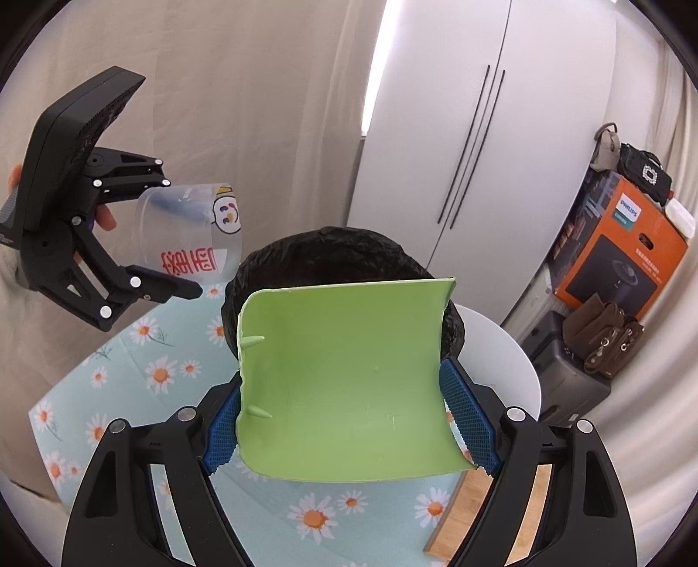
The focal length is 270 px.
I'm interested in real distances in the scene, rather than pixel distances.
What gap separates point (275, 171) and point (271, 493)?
2.813 feet

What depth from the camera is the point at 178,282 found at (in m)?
0.145

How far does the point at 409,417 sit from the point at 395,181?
1244 millimetres

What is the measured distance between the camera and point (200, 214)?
5.42 inches

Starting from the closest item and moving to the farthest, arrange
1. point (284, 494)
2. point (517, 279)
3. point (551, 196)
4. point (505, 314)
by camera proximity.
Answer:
1. point (284, 494)
2. point (551, 196)
3. point (517, 279)
4. point (505, 314)

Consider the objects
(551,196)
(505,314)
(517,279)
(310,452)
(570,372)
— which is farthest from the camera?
(505,314)

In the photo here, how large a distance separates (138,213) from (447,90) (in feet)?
3.879

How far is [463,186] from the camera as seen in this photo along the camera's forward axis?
40.59 inches

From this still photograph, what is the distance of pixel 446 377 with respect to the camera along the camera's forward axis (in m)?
0.104

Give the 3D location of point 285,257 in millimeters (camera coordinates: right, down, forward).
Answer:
(-79, -40, 332)

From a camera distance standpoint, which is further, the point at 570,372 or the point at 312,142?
the point at 312,142

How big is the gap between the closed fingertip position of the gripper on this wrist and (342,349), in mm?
25

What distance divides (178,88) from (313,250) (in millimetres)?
514

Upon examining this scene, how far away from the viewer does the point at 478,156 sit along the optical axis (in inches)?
36.46

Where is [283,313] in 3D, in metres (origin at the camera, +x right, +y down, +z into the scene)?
(-0.025, 0.009, 0.103)

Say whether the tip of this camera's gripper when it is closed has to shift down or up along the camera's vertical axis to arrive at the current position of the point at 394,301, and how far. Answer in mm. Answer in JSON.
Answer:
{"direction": "up", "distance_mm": 32}

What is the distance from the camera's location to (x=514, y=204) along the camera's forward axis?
943 mm

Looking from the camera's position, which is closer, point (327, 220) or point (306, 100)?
point (306, 100)

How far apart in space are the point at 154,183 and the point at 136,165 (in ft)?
0.084

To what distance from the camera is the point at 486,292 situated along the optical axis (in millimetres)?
1214

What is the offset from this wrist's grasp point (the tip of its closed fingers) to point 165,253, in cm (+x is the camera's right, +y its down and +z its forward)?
(-11.0, -5.8, 0.4)

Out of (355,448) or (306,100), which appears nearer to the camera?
(355,448)

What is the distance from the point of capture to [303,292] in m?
0.101

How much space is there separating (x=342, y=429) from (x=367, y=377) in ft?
0.083

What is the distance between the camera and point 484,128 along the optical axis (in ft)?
2.769

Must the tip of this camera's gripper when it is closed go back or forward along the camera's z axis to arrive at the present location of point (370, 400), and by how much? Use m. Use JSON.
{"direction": "back", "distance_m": 0.022}

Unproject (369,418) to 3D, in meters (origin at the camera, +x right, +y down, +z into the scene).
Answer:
(0.009, 0.055, 0.105)
